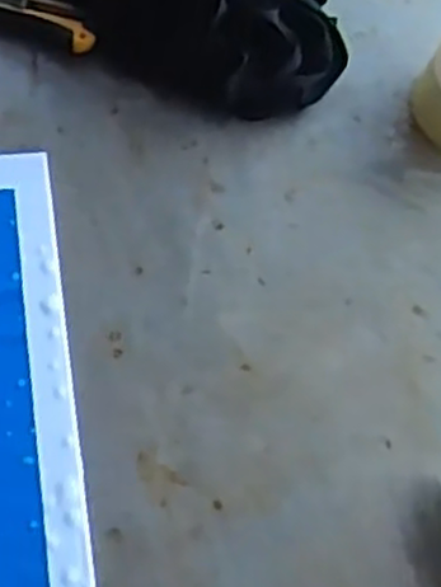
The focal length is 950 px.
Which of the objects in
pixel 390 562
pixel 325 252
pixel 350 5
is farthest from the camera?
pixel 350 5

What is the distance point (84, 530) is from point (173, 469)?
0.222 feet

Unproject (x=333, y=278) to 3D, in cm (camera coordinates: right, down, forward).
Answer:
(7.9, -1.1, 68.6)

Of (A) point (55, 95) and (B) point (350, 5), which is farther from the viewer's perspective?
(B) point (350, 5)

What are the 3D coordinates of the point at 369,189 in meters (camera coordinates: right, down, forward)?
(0.111, -0.079, 0.728)

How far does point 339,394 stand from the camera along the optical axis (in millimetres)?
650

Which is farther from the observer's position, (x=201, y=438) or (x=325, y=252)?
(x=325, y=252)

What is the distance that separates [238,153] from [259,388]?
7.38 inches

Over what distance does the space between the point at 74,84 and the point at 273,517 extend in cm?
35.3

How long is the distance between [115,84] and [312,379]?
271 mm

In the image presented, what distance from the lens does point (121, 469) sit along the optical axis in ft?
1.986

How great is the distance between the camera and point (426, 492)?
632mm

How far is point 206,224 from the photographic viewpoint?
27.01 inches

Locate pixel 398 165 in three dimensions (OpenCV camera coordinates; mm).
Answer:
(135, -99, 740)

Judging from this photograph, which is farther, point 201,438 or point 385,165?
point 385,165

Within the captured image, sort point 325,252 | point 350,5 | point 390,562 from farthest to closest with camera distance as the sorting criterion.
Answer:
point 350,5 → point 325,252 → point 390,562

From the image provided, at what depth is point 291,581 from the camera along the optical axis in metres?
0.598

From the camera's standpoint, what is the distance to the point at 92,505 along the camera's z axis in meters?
0.596

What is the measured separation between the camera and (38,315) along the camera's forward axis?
0.631 m

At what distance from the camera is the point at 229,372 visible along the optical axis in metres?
0.641

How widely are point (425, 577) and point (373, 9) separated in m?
0.445

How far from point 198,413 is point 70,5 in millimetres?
332

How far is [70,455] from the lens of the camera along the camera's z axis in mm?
602
